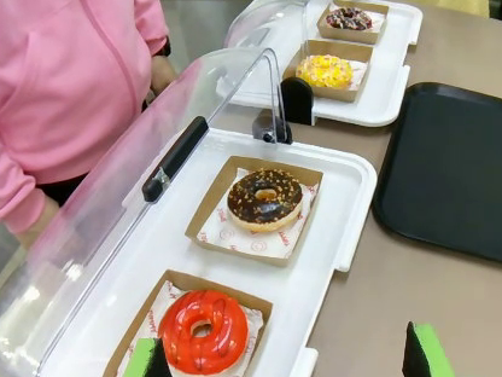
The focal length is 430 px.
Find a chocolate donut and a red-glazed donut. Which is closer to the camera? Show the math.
Chocolate donut: pixel (267, 197), depth ~ 53.5 cm
Red-glazed donut: pixel (212, 353), depth ~ 40.3 cm
Compare the depths: 40.3 < 53.5
Closer to the camera: red-glazed donut
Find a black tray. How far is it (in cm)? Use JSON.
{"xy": [467, 179], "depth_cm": 56.3}
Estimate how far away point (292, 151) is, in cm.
59.5
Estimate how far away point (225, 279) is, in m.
0.499
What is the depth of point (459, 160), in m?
0.587
